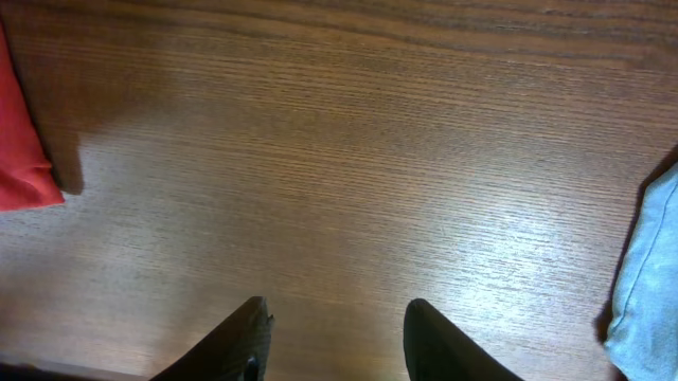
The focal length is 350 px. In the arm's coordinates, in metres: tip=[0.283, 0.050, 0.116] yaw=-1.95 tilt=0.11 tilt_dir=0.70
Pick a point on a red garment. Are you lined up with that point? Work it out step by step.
Red garment: pixel (29, 191)
Spot straight below the gripper: (357, 170)
Error right in the image ≈ -0.223 m
Error up in the image ≈ -0.019 m
Image right, in the arm's axes = (cos(yaw), sin(yaw)) = (cos(-1.95), sin(-1.95)) = (-0.370, -0.929)
Image up, in the arm's axes = (-sin(yaw), cos(yaw)) = (0.929, -0.370)
Move = error right × image right + error up × image up = -0.223 × (-0.370, -0.929) + (-0.019) × (0.929, -0.370) = (0.065, 0.214) m
Target = tip + move = (0.283, 0.050) + (0.065, 0.214) = (0.348, 0.264) m
Distance to move = √(0.065² + 0.214²) = 0.224 m
Lined up (within 0.02 m)? 0.224 ≥ 0.02, so no
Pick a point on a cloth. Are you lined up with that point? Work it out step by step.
Cloth: pixel (641, 344)
Spot straight below the gripper: (357, 170)
Error right in the image ≈ 0.187 m
Error up in the image ≈ -0.106 m
Image right, in the arm's axes = (cos(yaw), sin(yaw)) = (cos(-1.95), sin(-1.95)) = (-0.370, -0.929)
Image up, in the arm's axes = (-sin(yaw), cos(yaw)) = (0.929, -0.370)
Move = error right × image right + error up × image up = 0.187 × (-0.370, -0.929) + (-0.106) × (0.929, -0.370) = (-0.168, -0.135) m
Target = tip + move = (0.283, 0.050) + (-0.168, -0.135) = (0.115, -0.085) m
Distance to move = √((-0.168)² + (-0.135)²) = 0.216 m
Lined up (within 0.02 m)? 0.216 ≥ 0.02, so no
